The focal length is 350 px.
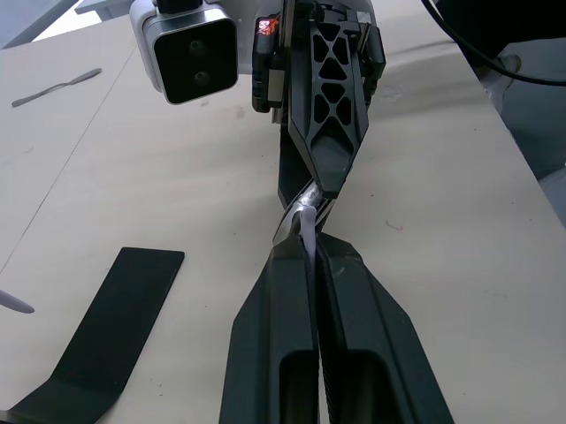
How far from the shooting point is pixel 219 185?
0.297 m

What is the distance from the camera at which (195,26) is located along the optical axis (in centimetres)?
14.8

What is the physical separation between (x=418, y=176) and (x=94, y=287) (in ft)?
0.840

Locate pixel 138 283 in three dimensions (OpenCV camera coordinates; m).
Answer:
(-0.101, 0.053, 0.250)

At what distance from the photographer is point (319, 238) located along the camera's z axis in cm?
8.9

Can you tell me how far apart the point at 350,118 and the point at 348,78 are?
0.018m

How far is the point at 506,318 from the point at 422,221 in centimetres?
7.2

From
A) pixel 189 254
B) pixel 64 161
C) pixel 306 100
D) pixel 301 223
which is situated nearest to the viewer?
pixel 301 223

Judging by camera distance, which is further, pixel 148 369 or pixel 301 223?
pixel 148 369

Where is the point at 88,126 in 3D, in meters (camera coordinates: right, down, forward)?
(-0.242, -0.107, 0.441)

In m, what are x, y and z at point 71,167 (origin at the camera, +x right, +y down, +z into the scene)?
(-0.233, -0.049, 0.389)

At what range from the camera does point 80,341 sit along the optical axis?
23.3 centimetres

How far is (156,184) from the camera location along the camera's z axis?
0.324 meters

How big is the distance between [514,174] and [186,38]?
0.217 metres

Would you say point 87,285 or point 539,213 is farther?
point 87,285

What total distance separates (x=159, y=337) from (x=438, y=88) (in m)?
0.298

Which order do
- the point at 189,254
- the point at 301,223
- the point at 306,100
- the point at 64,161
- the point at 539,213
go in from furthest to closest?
the point at 64,161
the point at 189,254
the point at 539,213
the point at 306,100
the point at 301,223

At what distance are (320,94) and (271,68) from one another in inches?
1.70

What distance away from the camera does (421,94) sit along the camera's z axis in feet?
0.990

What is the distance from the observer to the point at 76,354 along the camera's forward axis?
227 millimetres

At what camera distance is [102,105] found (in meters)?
0.469

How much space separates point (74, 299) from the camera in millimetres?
262

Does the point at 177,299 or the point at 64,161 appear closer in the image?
the point at 177,299
